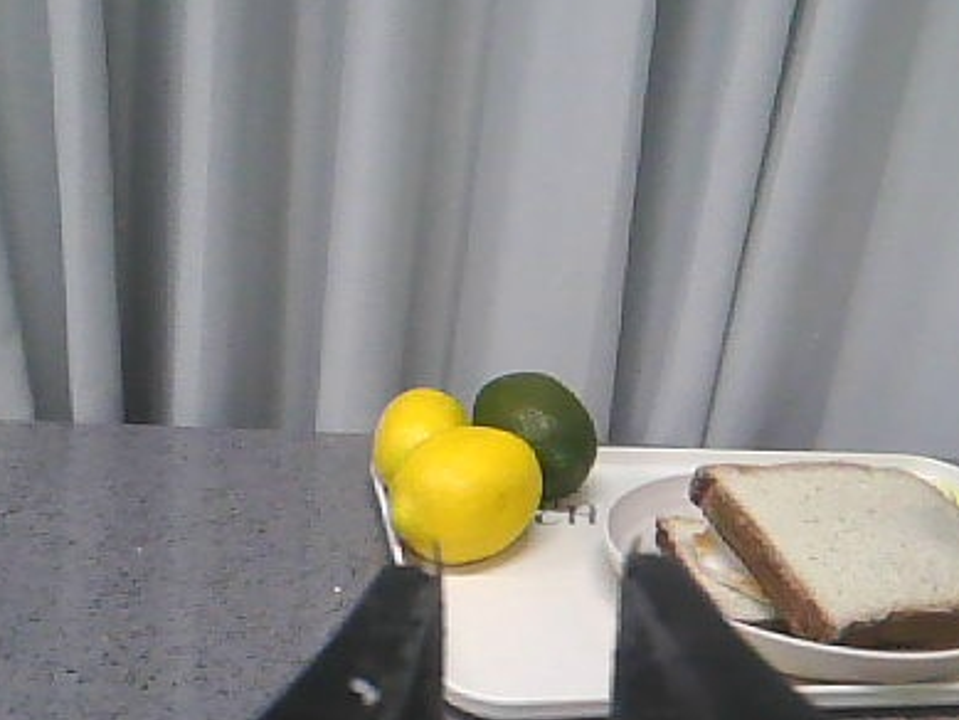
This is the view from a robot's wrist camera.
**With the gripper camera view in mind, would the yellow lemon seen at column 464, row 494 be wider than 4.1 cm? (Y/N)**
Y

**So if the tray seen at column 531, row 612 were to go to where the top bread slice seen at column 864, row 558 is, what's that move in the camera's left/right, up/down and forward/back? [cm] Count right and down and forward as positive.**
14.8, -2.8, -1.5

**Direction check: does moving the yellow lemon to the top bread slice mean going left or right in the image?**
right

